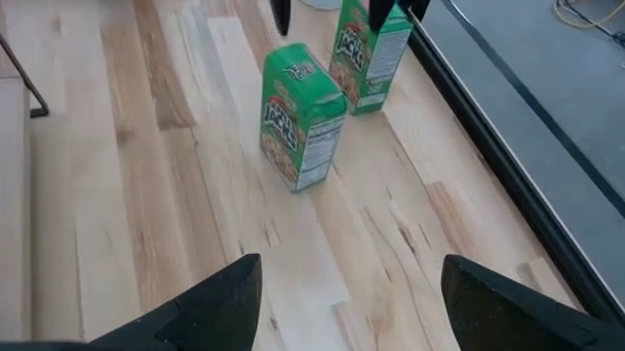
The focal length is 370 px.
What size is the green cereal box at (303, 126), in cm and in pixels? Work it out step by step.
Real size ≈ 13.5 cm
Edge pixels: (303, 44), (303, 188)
Size in the image = 188 - 44 = 144 px
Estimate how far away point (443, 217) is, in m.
0.404
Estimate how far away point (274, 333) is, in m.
0.318
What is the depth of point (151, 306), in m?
0.314
